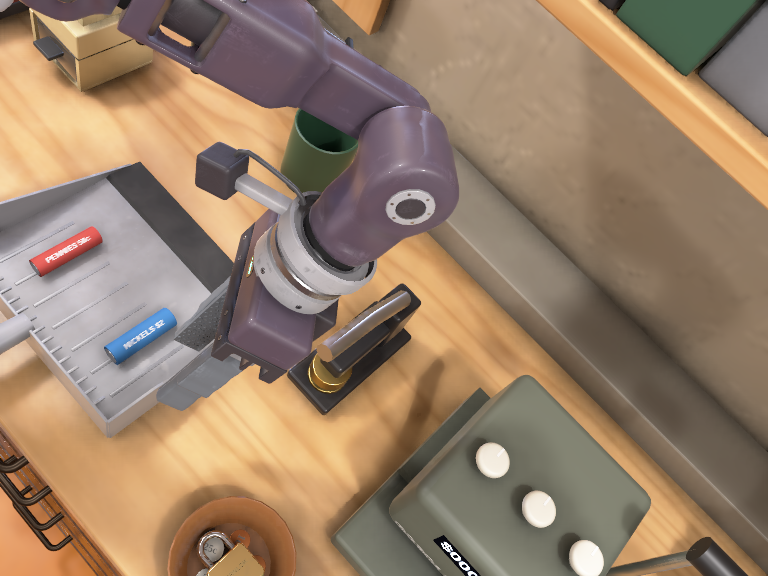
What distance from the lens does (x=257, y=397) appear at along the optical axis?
0.71 meters

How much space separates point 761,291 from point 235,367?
55.2 centimetres

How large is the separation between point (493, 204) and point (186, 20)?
585mm

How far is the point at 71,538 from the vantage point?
1156 mm

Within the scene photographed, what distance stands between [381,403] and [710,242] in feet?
1.27

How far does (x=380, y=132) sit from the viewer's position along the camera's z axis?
1.272 ft

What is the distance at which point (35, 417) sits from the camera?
64.1 cm

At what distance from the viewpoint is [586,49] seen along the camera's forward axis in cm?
71.0

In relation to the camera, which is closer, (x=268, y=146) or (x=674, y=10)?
(x=674, y=10)

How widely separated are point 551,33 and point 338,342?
398 millimetres

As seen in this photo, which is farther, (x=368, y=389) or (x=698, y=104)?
(x=368, y=389)

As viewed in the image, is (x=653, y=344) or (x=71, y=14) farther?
(x=653, y=344)

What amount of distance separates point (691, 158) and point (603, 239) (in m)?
0.15

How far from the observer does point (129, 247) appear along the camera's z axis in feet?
2.44

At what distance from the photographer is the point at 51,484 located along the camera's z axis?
0.62 m

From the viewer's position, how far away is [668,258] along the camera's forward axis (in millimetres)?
779

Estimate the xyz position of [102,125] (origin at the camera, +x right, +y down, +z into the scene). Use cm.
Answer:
(-32.7, -18.9, 81.1)

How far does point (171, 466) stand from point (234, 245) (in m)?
0.26

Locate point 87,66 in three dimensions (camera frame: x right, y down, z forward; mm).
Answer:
(-338, -252, 795)

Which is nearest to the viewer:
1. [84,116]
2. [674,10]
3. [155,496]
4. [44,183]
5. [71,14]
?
[71,14]

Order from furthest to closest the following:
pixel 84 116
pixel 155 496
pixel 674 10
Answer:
pixel 84 116 > pixel 155 496 > pixel 674 10

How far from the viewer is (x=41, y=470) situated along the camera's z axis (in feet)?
2.04

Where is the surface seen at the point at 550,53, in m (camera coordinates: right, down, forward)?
(0.177, -0.249, 0.741)
